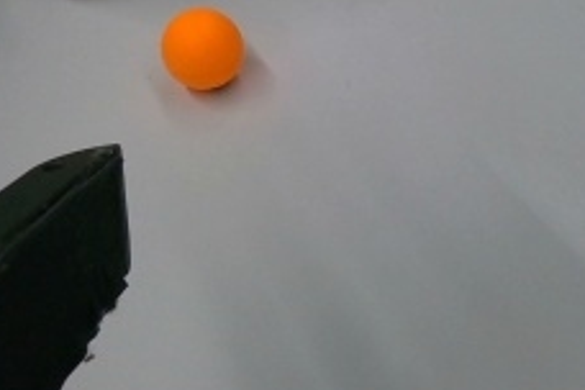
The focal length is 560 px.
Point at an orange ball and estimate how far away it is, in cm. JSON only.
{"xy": [201, 44], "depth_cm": 26.0}
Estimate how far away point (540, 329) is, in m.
0.203
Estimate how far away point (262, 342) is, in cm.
20.0
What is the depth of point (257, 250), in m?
0.225
